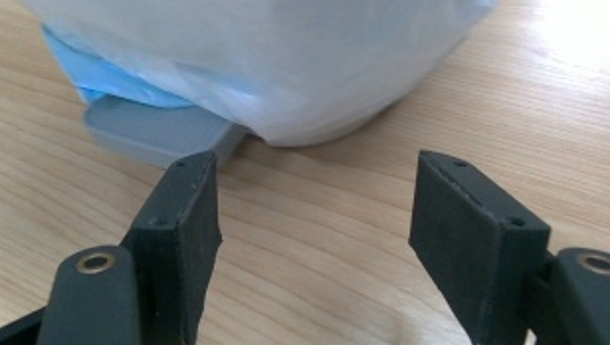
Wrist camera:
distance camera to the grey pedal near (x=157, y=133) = 16 cm
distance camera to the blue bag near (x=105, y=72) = 17 cm
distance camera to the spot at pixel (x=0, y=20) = 30 cm
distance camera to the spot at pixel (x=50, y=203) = 18 cm
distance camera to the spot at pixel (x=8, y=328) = 6 cm
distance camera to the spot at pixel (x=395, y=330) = 14 cm
